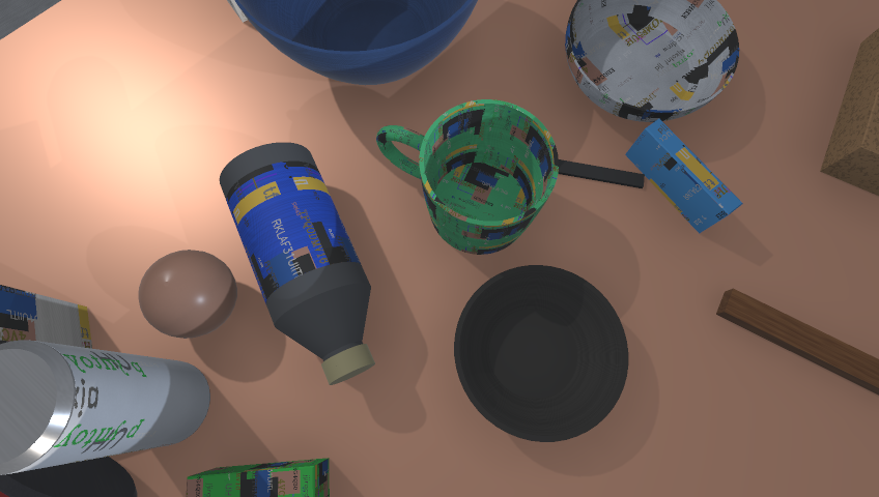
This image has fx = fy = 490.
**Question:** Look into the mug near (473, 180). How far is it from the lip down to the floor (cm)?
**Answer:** About 7cm

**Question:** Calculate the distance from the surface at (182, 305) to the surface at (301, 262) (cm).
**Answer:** About 8cm

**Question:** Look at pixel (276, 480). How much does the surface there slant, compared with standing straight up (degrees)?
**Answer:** About 90 degrees

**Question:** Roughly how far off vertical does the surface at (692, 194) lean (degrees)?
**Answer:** About 0 degrees

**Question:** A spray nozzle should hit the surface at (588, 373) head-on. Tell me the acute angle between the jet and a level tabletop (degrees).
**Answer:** About 40 degrees

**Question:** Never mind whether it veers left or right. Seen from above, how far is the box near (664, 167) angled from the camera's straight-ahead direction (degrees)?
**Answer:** About 36 degrees

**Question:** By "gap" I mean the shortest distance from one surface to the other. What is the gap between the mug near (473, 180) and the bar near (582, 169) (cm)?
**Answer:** About 1cm

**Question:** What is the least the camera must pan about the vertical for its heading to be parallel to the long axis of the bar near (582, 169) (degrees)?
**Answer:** About 79 degrees

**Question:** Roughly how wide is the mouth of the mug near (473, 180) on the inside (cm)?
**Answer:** About 8cm

